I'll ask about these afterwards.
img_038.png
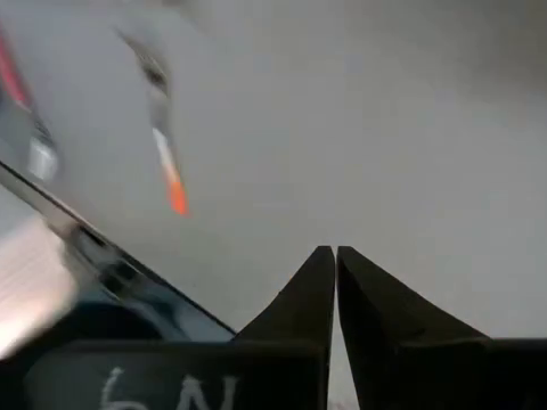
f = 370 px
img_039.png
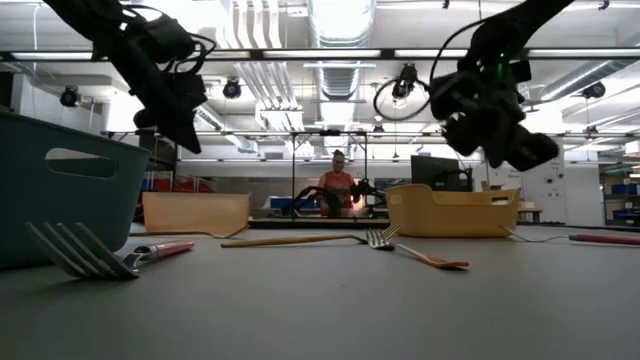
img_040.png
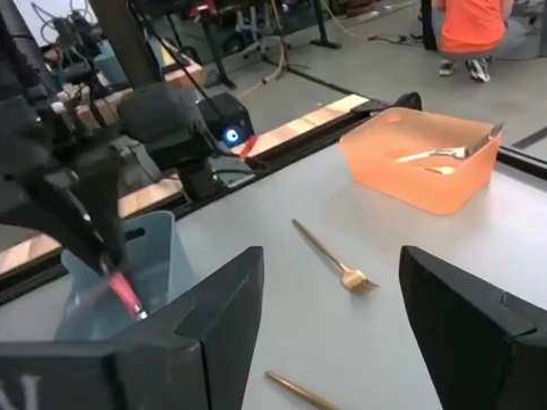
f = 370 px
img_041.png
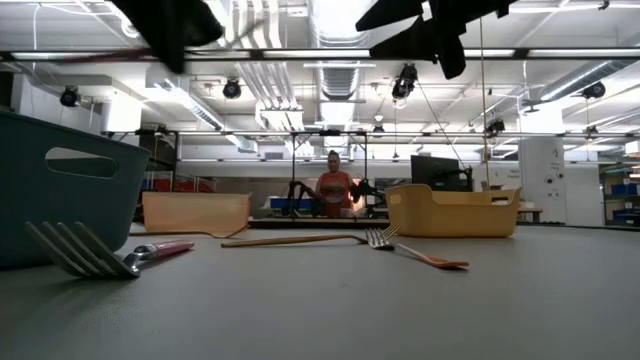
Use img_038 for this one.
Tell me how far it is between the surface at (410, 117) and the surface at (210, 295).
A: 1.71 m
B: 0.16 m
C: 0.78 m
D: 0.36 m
D

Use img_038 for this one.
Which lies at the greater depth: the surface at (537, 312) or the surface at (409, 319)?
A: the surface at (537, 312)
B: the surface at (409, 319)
A

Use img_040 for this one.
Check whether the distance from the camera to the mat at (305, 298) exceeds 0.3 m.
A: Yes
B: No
A

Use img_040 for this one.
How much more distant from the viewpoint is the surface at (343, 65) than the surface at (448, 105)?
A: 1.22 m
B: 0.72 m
A

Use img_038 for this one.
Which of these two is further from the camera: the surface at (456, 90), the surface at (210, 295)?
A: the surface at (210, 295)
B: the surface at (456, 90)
A

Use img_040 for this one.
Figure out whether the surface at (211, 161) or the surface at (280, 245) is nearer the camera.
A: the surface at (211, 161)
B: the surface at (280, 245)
B

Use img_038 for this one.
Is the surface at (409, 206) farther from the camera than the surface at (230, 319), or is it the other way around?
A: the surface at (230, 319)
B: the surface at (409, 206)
A

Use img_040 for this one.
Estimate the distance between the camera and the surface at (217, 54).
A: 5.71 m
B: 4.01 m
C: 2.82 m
B

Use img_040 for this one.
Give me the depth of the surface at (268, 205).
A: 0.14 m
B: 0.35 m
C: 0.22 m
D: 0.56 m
D

